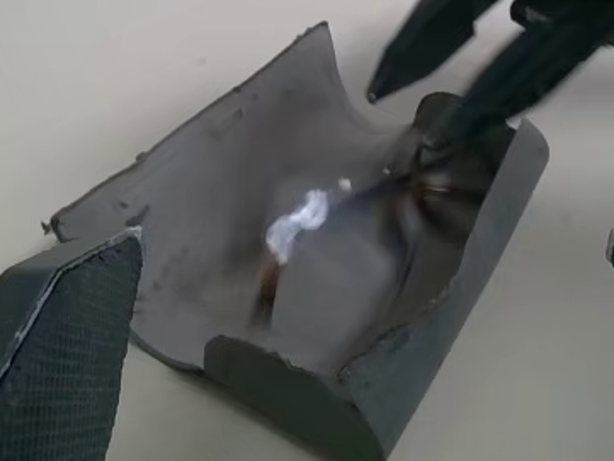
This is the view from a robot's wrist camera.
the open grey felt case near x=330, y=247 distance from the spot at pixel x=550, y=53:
9.8 centimeters
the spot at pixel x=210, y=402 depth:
19.1 centimeters
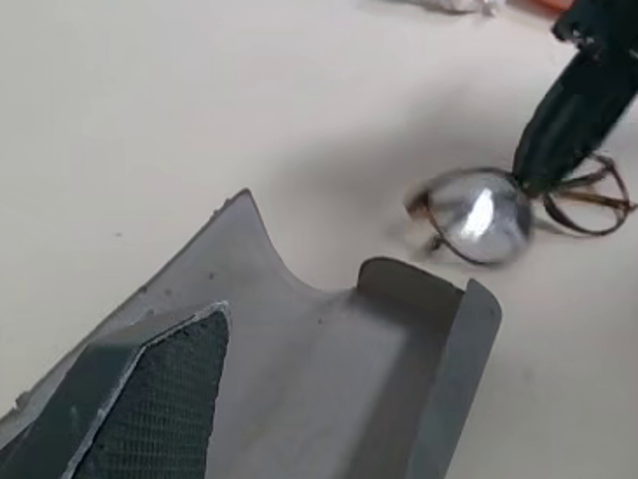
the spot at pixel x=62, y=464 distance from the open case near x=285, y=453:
16.6 centimeters
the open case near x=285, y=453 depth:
22.2 centimeters
